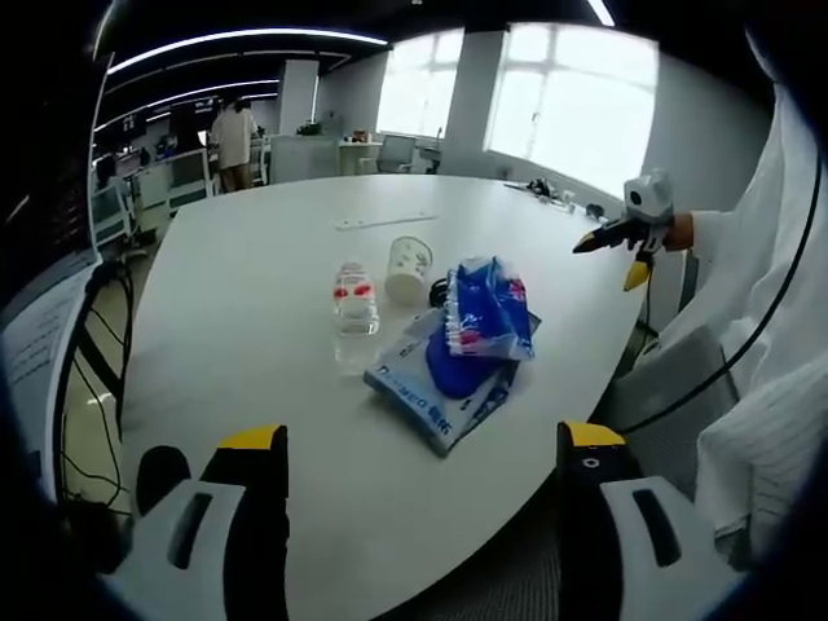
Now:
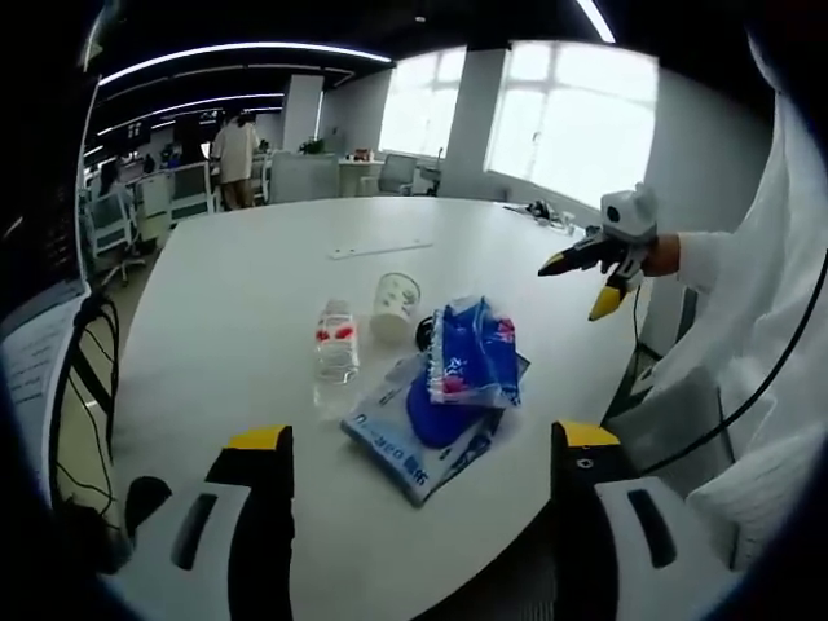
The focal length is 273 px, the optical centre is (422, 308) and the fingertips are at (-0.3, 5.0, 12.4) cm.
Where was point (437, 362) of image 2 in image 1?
[454, 317]
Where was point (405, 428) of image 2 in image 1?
[426, 381]
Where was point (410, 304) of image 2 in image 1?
[423, 266]
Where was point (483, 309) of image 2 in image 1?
[495, 269]
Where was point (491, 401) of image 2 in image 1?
[507, 352]
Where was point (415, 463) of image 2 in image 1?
[438, 413]
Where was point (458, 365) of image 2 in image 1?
[474, 320]
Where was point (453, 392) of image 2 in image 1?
[471, 343]
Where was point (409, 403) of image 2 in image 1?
[428, 356]
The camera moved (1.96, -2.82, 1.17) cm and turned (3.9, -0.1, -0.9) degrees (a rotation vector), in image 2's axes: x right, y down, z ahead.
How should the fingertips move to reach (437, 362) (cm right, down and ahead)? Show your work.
Match in image 1: (454, 317)
Lens distortion: small
With the camera's turn undone = (454, 317) rotated by (-3.9, 0.1, 0.9) degrees = (454, 336)
Disparity in y = 336 − 362 = -26 px
Pixels from centre = 336 − 308 = 28 px
Depth = (focal length × move down − pixels from centre × move ahead) ÷ disparity = (273 × (-2.82) − 28 × 1.17) ÷ (-26) = (-769.86 − 32.76) ÷ (-26) = -802.62 ÷ (-26) = 30.9 cm
Right of the camera ≈ 1.7 cm
Down from the camera ≈ 6.3 cm
From the fingertips = (right, down, depth) − fingertips = (1.7, 6.3, 30.9) − (-0.3, 5.0, 12.4) = (2.0, 1.3, 18.5) cm
Would closing now pinch that exact spot? no
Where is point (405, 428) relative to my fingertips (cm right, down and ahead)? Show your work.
Match in image 1: (426, 381)
Lens distortion: too large to triangulate
Estimated depth ≈ 24.9 cm
Right of the camera ≈ -1.7 cm
Down from the camera ≈ 11.9 cm
From the fingertips = (right, down, depth) − fingertips = (-1.7, 11.9, 24.9) − (-0.3, 5.0, 12.4) = (-1.4, 6.9, 12.5) cm
Would closing now pinch that exact spot? no
